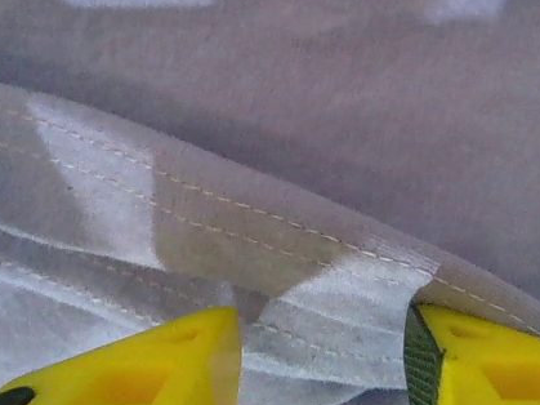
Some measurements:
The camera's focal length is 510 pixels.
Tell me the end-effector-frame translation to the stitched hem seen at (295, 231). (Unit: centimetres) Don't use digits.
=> left by zero centimetres; up by two centimetres; forward by zero centimetres
